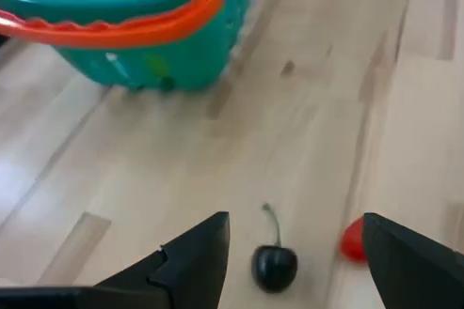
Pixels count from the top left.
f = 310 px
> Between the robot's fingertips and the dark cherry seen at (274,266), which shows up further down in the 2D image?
In the 2D image, the dark cherry seen at (274,266) appears further down.
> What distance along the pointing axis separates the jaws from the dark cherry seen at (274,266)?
Roughly 4 centimeters.
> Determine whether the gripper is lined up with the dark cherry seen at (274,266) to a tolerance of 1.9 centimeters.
No.
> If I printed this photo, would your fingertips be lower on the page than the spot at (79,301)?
No.
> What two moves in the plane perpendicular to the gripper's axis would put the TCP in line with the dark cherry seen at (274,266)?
1 centimeter to the left and 5 centimeters down.
